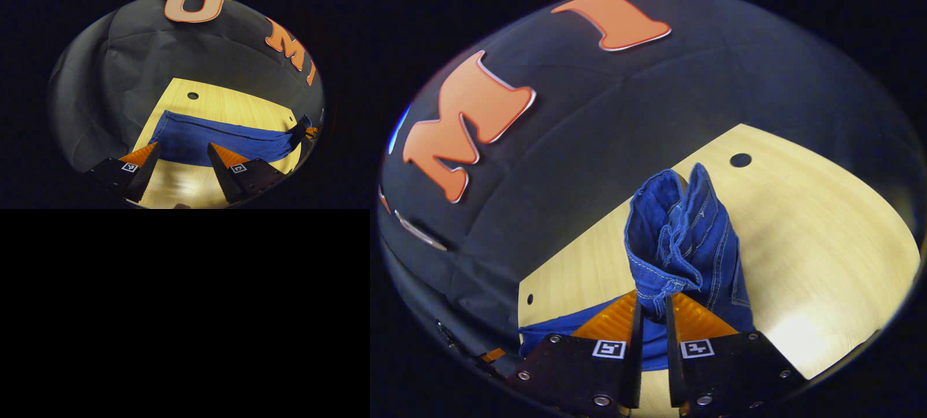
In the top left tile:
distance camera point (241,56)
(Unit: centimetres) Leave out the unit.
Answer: 29.3
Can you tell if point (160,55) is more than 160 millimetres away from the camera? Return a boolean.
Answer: True
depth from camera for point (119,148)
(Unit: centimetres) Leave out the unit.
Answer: 59.8
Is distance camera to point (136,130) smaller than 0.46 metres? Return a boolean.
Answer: False
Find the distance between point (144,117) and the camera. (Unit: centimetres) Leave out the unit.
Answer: 64.4
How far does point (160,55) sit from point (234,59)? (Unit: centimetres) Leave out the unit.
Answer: 33.6
